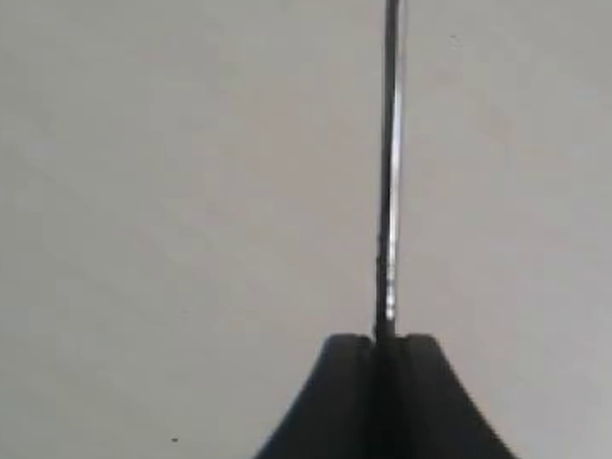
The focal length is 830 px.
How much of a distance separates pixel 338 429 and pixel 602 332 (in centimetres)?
19.9

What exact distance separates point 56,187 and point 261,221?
0.194 feet

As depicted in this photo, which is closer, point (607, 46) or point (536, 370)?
point (607, 46)

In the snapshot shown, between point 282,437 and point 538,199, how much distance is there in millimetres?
185

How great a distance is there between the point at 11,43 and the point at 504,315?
167 millimetres

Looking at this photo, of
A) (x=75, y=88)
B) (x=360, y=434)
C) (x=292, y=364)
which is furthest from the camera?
(x=292, y=364)

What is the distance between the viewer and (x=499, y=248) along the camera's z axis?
259 mm

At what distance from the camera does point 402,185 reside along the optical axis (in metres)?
0.253

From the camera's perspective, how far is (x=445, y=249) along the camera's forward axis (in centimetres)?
25.8

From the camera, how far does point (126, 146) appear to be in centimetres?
24.7

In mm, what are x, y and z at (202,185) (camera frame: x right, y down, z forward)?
(-30, -13, 251)

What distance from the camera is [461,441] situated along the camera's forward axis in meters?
0.088

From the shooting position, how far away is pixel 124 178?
0.249 m

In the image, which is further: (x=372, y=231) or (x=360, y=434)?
(x=372, y=231)

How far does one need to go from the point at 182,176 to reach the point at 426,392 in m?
0.163

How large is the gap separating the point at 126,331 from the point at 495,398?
4.61 inches

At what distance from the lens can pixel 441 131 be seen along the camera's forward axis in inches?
9.87

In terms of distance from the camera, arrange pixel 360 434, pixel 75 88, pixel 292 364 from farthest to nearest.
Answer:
1. pixel 292 364
2. pixel 75 88
3. pixel 360 434

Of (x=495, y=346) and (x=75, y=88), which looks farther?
(x=495, y=346)

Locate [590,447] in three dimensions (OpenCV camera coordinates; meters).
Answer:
(0.093, 0.072, 0.274)

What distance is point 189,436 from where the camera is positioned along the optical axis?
0.872 feet

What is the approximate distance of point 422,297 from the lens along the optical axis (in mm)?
261

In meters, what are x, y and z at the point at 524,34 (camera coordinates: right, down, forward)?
(0.066, -0.059, 0.246)
